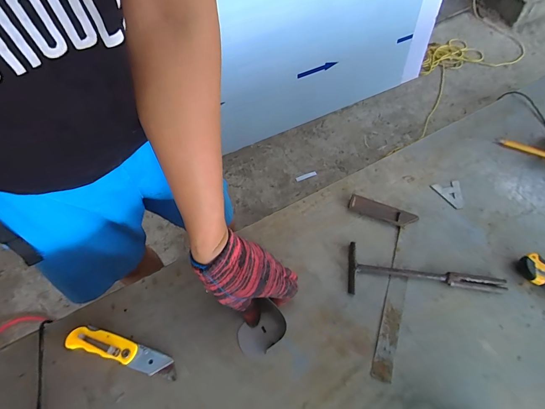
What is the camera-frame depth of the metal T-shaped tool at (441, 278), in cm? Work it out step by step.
Edge pixels: (348, 281), (506, 281)
Real size across the line of sight ~ 23.0 cm
Apparent size = 506 - 348 = 158 px
Focal length ~ 310 px
Depth = focal length * real size / apparent size = 310 * 23.0 / 158 = 45.1 cm
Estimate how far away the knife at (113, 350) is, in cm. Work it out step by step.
Edge pixels: (67, 334), (175, 369)
Real size across the line of sight ~ 14.3 cm
Apparent size = sqrt((175 - 67)**2 + (369 - 334)**2) = 114 px
Depth = focal length * real size / apparent size = 310 * 14.3 / 114 = 38.9 cm
